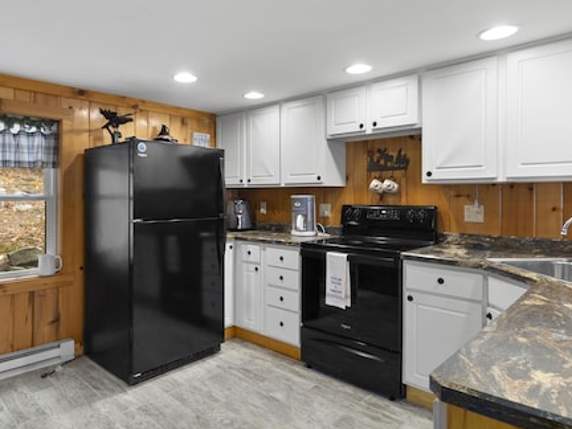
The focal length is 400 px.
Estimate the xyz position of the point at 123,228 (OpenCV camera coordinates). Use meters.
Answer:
(-1.13, 0.10, 2.66)

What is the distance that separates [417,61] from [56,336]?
3.29 meters

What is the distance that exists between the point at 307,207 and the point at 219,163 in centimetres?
87

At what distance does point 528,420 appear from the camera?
2.35 ft

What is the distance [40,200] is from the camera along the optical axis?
116 inches

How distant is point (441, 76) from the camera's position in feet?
8.86

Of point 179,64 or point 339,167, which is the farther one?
point 339,167

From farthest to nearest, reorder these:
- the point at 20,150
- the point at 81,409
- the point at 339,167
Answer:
the point at 339,167
the point at 20,150
the point at 81,409

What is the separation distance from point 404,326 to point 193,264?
155 cm

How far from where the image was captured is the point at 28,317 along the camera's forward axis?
2.80 m

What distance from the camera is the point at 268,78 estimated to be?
9.72 ft

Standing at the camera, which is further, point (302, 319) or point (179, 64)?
point (302, 319)

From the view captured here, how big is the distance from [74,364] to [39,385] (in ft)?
1.19

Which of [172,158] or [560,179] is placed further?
[172,158]

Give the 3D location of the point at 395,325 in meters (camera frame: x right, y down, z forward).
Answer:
(0.68, 0.70, 2.63)

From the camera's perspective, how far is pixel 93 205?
2971 millimetres

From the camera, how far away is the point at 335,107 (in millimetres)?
3232

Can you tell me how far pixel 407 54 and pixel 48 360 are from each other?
3304 millimetres

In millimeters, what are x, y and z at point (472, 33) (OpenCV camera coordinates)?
(984, -972, 2249)

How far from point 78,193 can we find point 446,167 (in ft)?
8.96

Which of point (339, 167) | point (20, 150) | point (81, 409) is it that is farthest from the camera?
point (339, 167)

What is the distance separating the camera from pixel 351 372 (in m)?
2.81

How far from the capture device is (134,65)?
2560 millimetres
